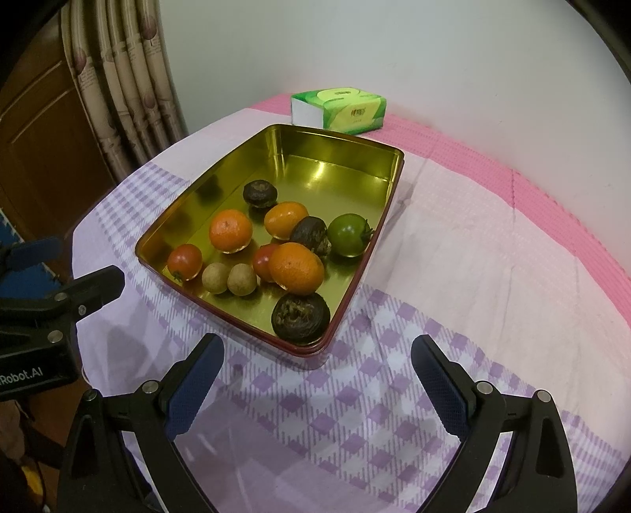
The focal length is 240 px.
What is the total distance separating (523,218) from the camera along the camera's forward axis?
253 millimetres

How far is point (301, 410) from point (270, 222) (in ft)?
0.493

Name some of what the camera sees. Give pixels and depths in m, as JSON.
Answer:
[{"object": "green tomato", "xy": [348, 235], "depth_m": 0.191}, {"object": "gold tin tray", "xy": [339, 142], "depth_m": 0.264}, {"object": "green tissue pack", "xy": [338, 109], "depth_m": 0.298}]

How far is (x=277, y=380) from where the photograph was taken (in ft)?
0.511

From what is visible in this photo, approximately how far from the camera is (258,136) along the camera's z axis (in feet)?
0.858

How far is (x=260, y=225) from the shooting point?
23.6 centimetres

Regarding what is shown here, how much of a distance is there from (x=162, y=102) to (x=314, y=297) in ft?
3.751

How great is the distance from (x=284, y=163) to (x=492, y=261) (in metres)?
0.279

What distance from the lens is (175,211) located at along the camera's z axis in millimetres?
195

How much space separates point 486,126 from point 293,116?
0.357m

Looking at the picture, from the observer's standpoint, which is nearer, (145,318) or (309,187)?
(145,318)

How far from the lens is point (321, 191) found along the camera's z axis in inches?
10.36

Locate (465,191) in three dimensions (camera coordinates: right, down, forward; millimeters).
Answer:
(202, -103, 275)

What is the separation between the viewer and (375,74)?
14.64 inches

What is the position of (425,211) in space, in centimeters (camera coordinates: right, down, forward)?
(12.3, -6.3, 25.0)

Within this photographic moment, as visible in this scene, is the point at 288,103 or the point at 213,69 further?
the point at 213,69

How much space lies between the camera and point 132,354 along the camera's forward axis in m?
0.160

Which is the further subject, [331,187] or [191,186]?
[331,187]
